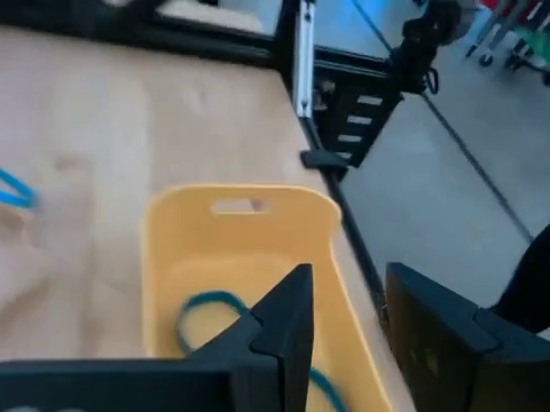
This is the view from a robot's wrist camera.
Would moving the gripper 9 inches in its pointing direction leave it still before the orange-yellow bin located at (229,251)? no
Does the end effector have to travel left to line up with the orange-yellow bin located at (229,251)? yes
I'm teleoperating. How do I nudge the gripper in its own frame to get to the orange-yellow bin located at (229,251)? 3.2 inches to the left, 3.3 inches down, 7.2 inches forward
